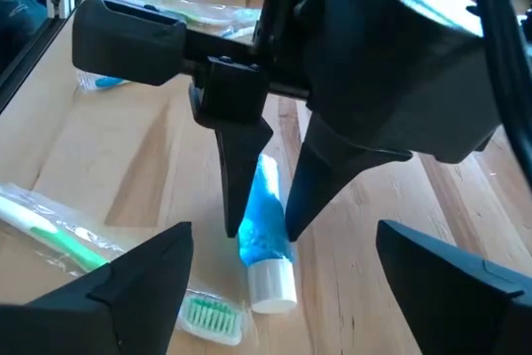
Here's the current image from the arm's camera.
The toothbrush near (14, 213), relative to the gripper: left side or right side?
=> Left.
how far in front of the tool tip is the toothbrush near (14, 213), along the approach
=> 65 millimeters.
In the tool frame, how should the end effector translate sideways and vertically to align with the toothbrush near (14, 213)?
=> 151 millimeters to the left / 27 millimeters down.
